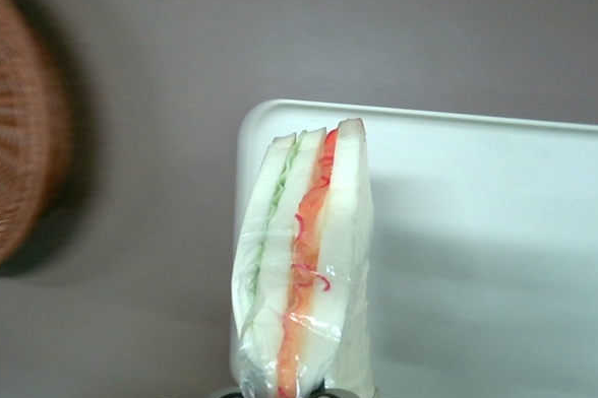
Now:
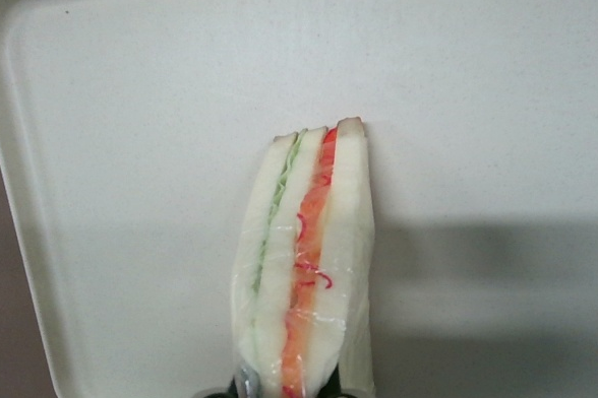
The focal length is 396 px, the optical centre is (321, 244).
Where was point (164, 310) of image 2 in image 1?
hidden
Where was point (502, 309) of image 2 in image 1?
[559, 352]
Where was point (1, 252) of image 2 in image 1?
[209, 261]
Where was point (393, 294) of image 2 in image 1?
[491, 334]
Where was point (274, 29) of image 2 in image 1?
[454, 162]
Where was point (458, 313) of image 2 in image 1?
[531, 351]
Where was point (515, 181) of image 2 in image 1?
[583, 279]
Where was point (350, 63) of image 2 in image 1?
[498, 192]
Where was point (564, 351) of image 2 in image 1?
[592, 383]
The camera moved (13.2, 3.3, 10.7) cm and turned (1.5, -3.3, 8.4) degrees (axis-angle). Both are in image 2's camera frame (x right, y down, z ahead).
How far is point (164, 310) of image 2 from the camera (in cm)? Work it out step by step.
Match in image 1: hidden, so can't triangulate
Depth by eye ≈ 23.9 cm
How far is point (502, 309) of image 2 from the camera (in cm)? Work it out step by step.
Match in image 1: (559, 352)
Lens distortion: small
With the camera's turn undone = (559, 352) rotated by (-1.5, 3.3, -8.4) degrees = (608, 328)
Shift in x = 608 - 502 = 106 px
Pixels from centre = 608 - 321 = 287 px
Depth = (focal length * move right - pixels from centre * move ahead) / shift = (396 * 13.2 - 287 * 10.7) / 106 = (5227.2 - 3070.9) / 106 = 2156.3 / 106 = 20.3 cm
